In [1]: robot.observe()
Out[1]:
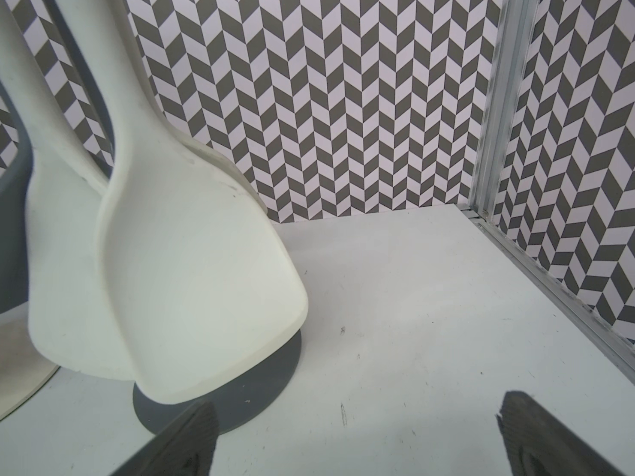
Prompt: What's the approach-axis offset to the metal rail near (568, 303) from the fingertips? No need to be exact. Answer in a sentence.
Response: Only counting the approach direction, the metal rail near (568, 303) is forward of the fingertip plane by 20 centimeters.

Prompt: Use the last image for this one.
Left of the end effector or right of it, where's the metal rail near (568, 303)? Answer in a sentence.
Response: In the photo, the metal rail near (568, 303) is found to the right of the gripper.

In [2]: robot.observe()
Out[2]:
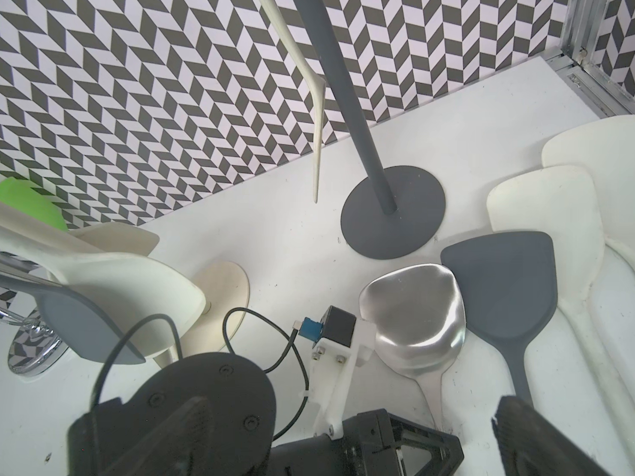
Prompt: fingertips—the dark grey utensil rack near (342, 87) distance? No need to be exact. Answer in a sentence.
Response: The gap from the gripper tips to the dark grey utensil rack near (342, 87) is around 22 centimeters.

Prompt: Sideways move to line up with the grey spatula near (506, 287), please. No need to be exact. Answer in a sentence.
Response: The left-right offset of the grey spatula near (506, 287) with respect to the end effector is 16 centimeters to the right.

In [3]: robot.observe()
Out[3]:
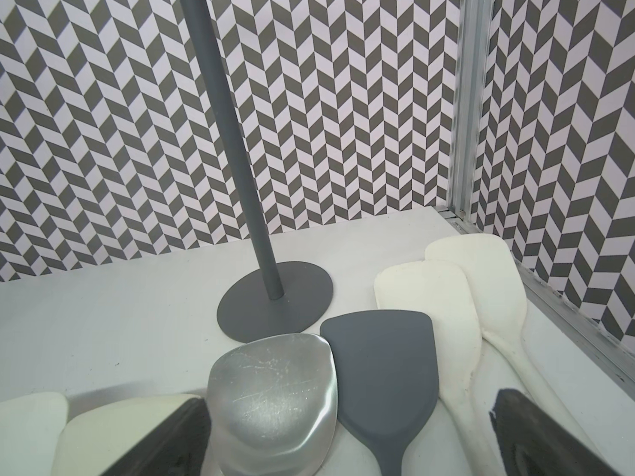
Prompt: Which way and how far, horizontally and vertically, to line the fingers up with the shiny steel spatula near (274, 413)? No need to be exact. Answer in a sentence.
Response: Lining the jaws up with the shiny steel spatula near (274, 413) requires a translation of 4 centimeters to the left and 9 centimeters down.

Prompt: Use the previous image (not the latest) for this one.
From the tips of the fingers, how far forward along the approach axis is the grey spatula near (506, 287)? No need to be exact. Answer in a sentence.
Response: The forward offset of the grey spatula near (506, 287) from the gripper's fingertips along the tool axis is 15 centimeters.

